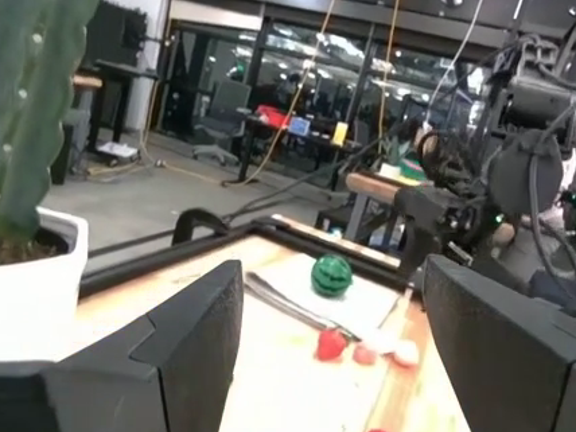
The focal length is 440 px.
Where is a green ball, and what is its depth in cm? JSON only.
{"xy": [333, 271], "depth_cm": 62.8}
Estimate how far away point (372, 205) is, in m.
2.107
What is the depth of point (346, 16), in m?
4.589
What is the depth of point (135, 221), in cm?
302.4
